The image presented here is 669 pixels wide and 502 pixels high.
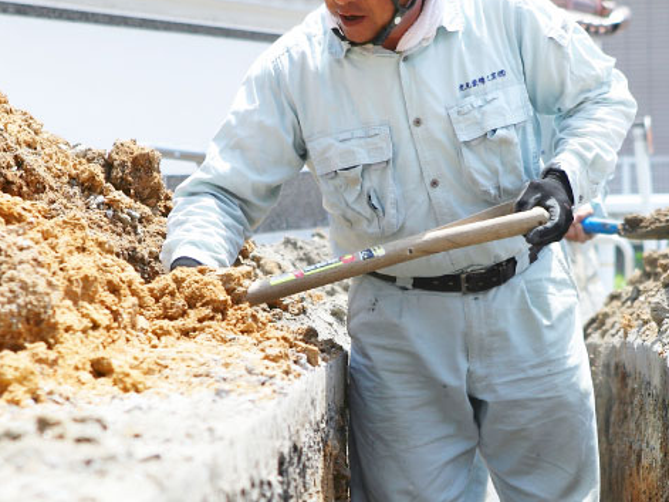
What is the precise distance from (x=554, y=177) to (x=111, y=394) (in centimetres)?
155

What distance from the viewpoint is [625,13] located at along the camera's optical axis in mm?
10686

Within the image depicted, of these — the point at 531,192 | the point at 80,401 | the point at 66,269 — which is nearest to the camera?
the point at 80,401

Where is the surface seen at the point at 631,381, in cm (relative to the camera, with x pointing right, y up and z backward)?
(112, -49, -400)

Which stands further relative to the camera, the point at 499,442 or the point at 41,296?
the point at 499,442

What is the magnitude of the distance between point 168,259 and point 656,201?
8730mm

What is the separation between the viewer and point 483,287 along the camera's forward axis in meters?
3.24

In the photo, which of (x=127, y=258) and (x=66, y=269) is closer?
(x=66, y=269)

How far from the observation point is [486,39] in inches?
131

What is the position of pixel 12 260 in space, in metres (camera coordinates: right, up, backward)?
(-0.65, -0.02, -2.21)

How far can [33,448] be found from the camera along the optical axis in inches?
69.8

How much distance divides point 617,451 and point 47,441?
3.04m

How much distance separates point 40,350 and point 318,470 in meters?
0.94

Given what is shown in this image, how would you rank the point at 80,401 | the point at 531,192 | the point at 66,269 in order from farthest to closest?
the point at 531,192, the point at 66,269, the point at 80,401

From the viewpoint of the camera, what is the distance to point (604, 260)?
409 inches

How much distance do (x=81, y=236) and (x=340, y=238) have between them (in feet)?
3.17

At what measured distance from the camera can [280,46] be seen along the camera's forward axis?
11.3 ft

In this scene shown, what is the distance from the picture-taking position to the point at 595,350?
5.12 m

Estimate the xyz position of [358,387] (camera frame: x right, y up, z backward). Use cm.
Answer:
(8, -43, -340)

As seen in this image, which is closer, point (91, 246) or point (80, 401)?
point (80, 401)

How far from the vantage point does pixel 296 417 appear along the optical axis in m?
2.54

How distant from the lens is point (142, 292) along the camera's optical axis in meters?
2.82

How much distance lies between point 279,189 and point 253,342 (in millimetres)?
785
